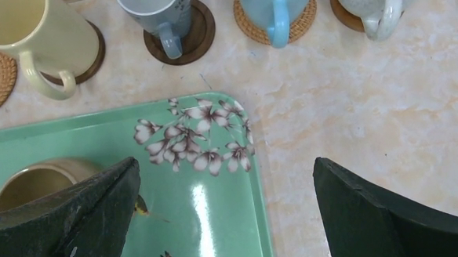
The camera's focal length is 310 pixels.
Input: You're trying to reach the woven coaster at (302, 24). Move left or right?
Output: Right
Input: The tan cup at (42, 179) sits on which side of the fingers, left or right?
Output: Left
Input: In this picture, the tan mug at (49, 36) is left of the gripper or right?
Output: Left
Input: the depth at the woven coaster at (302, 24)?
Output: 366 mm
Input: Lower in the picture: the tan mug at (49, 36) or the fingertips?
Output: The fingertips
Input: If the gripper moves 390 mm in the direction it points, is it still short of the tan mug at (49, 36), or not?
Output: No
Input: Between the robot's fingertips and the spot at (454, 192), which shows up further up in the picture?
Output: The robot's fingertips
